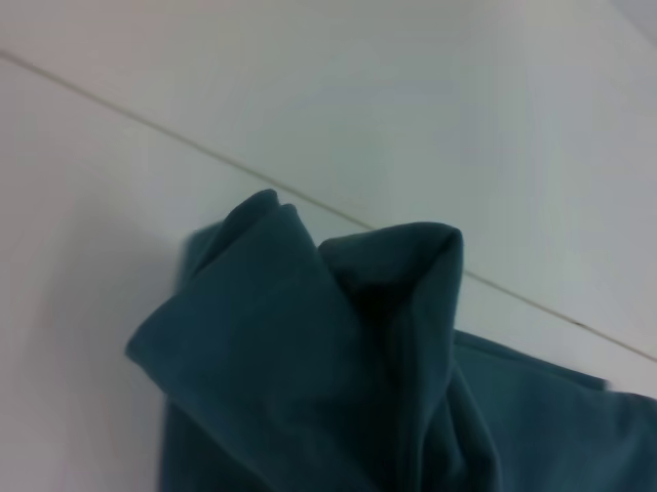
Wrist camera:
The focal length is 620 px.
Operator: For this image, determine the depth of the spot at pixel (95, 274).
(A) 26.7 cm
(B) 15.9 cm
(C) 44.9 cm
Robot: (A) 26.7 cm
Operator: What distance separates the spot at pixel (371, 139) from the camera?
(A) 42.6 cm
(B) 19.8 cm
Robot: (A) 42.6 cm
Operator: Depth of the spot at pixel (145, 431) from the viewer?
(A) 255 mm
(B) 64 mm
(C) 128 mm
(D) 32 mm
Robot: (A) 255 mm
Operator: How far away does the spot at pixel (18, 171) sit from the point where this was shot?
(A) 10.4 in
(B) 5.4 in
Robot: (A) 10.4 in
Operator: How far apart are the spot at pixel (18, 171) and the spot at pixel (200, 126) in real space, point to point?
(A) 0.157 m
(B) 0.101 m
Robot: (B) 0.101 m
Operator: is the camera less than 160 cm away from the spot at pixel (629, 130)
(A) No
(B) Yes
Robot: (B) Yes
